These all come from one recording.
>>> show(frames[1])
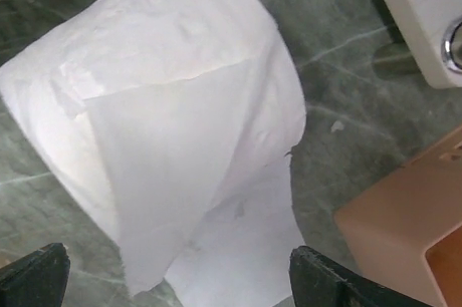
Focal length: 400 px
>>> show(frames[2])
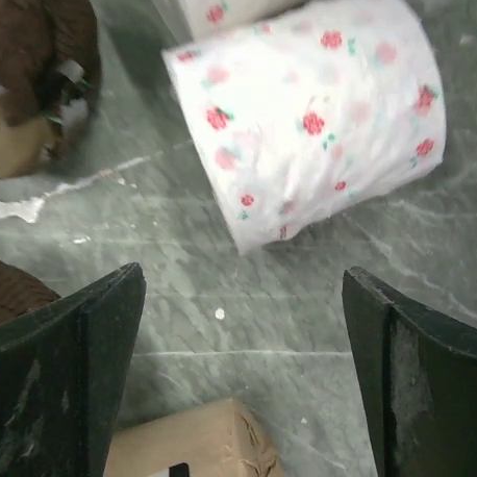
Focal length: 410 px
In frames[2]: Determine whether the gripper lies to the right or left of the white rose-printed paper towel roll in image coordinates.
left
